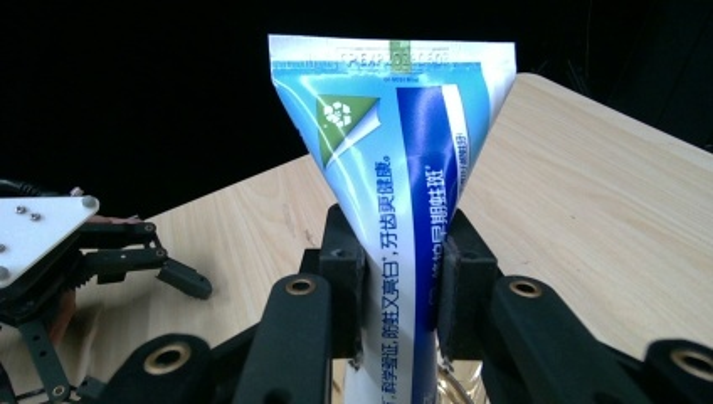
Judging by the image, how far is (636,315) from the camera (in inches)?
8.80

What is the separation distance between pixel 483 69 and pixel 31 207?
0.225 metres

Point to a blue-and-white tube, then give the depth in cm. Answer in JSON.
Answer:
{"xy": [404, 169], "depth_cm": 7.9}

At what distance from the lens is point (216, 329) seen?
0.884 ft

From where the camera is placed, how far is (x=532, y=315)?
2.39 inches

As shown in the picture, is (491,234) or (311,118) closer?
(311,118)

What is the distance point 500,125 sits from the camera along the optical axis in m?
0.385

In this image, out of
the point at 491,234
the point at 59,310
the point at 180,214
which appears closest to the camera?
the point at 59,310

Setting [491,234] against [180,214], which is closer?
[491,234]

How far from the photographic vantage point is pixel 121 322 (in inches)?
11.28

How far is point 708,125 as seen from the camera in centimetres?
95.0

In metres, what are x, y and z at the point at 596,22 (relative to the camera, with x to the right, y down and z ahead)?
(0.688, -0.512, 1.039)

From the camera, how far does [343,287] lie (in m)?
0.075

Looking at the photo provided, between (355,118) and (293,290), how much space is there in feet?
0.126

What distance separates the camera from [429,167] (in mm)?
79

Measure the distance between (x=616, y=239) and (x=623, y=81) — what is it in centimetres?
112.6

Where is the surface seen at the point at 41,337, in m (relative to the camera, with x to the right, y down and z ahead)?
(-0.179, 0.077, 0.207)

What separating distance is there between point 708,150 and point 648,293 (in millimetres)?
1106
